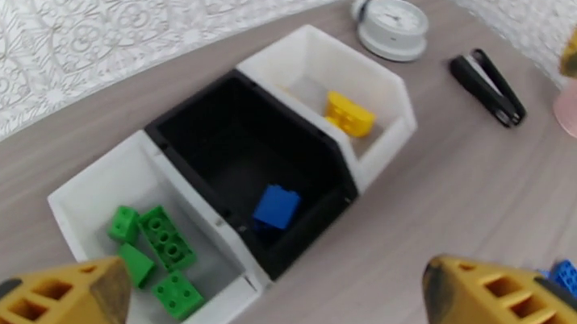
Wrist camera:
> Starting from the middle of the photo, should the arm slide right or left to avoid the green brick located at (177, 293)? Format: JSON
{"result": "right"}
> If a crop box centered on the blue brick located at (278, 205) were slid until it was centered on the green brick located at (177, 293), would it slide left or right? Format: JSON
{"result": "left"}
